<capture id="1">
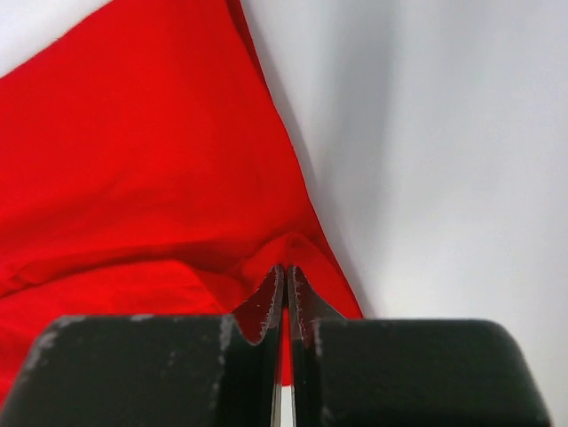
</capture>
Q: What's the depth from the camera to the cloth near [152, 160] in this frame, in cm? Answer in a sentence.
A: It's about 18.3 centimeters away.
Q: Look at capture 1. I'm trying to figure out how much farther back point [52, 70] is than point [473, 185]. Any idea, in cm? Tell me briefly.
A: Just about 2.4 centimeters.
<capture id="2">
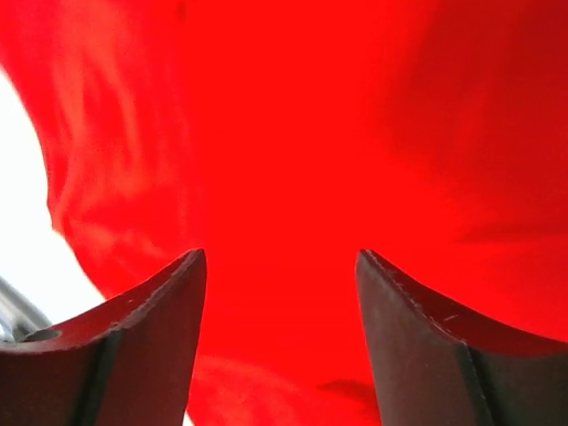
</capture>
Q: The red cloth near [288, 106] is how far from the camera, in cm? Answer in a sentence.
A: The red cloth near [288, 106] sits about 21.3 centimeters away.
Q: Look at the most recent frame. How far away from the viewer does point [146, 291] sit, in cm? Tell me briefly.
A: Around 10.2 centimeters.
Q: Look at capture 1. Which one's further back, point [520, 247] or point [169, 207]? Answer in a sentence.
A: Point [169, 207] is the more distant one.
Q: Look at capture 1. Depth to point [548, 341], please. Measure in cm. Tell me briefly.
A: Approximately 17.1 centimeters.
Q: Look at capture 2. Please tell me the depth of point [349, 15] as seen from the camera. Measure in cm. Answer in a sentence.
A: Its depth is about 18.0 centimeters.
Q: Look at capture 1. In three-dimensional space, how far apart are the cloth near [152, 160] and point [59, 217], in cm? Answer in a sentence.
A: It comes to 7.5 centimeters.
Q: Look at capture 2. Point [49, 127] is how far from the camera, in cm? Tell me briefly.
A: 34.8 centimeters, roughly.
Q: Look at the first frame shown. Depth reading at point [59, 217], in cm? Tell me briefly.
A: Close to 20.6 centimeters.
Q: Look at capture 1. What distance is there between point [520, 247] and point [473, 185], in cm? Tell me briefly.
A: Approximately 3.7 centimeters.
